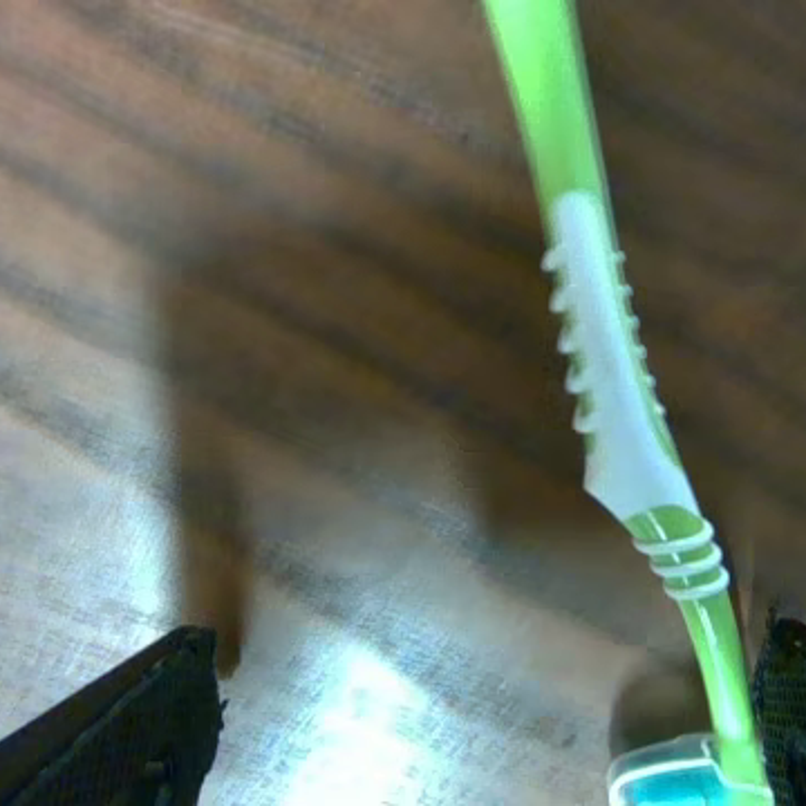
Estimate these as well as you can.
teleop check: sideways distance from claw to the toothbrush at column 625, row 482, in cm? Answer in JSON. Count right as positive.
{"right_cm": 2.0}
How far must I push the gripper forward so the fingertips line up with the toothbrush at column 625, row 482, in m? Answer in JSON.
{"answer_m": 0.008}
